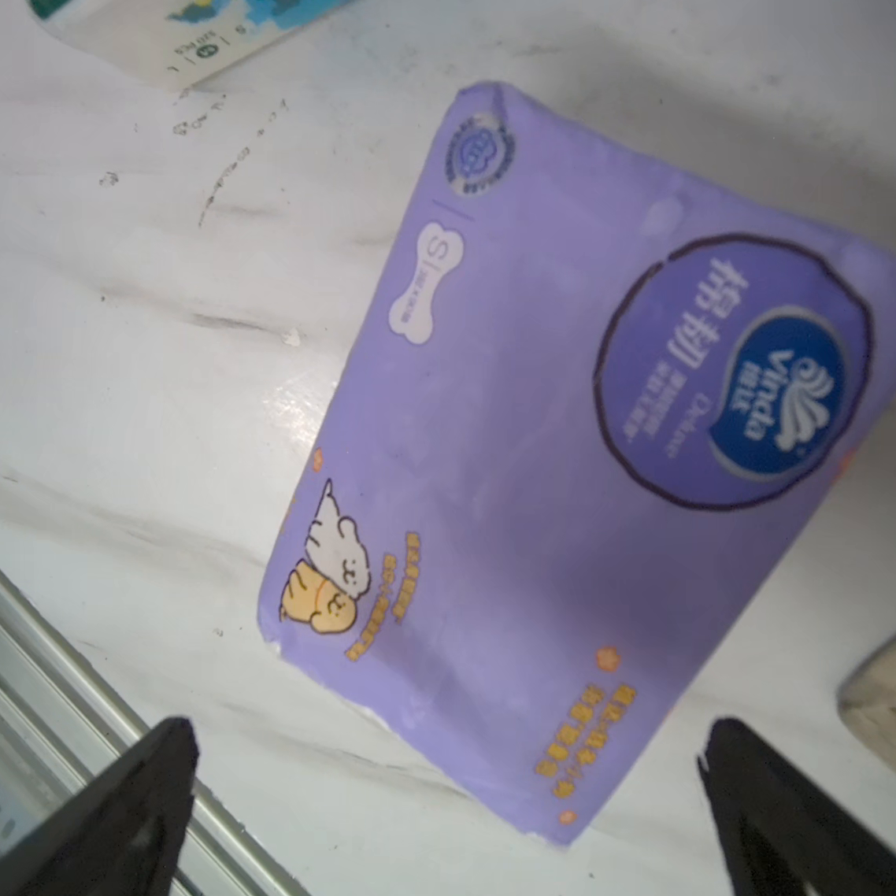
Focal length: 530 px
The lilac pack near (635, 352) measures 93 mm across.
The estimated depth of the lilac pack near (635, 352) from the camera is 99 mm.
